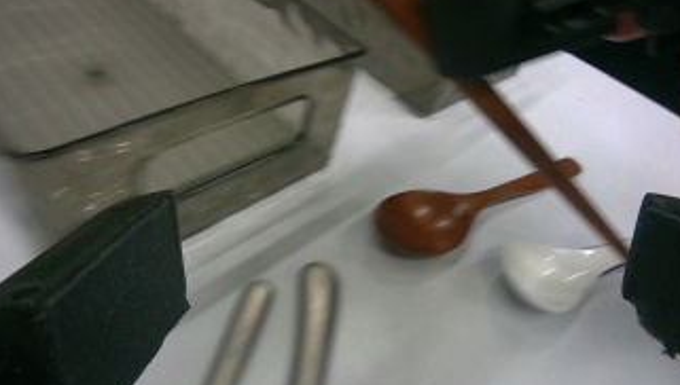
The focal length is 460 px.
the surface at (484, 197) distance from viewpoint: 26.7 cm.
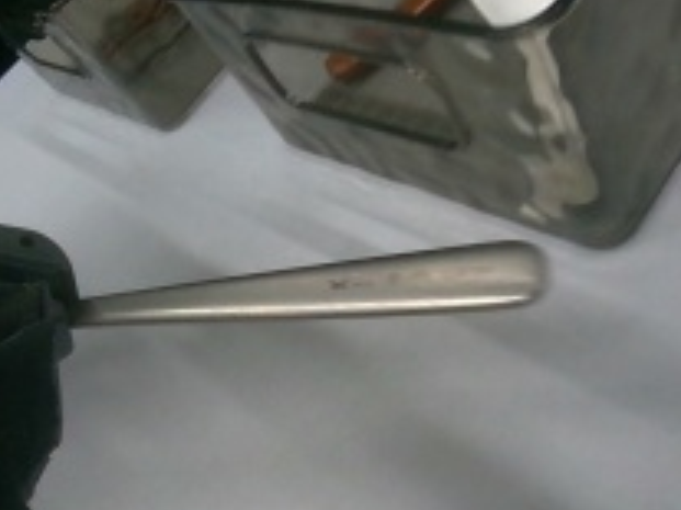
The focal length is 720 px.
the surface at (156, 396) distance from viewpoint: 23.8 cm.
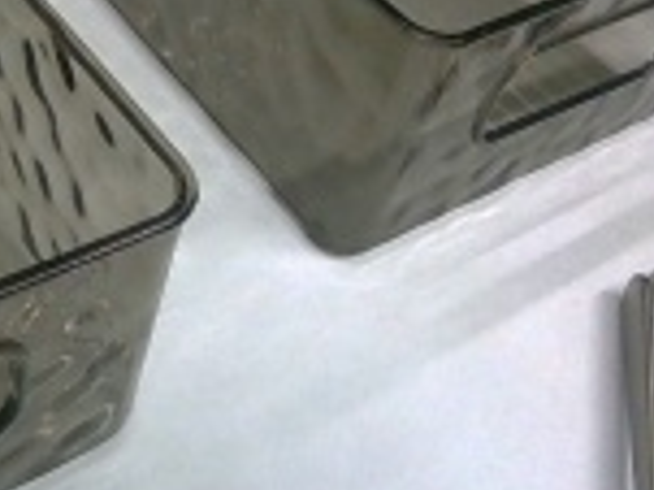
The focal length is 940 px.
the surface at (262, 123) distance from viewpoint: 26.0 cm.
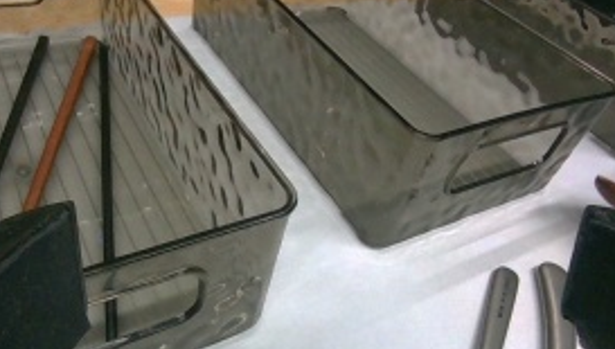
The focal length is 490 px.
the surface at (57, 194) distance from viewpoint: 24.0 cm.
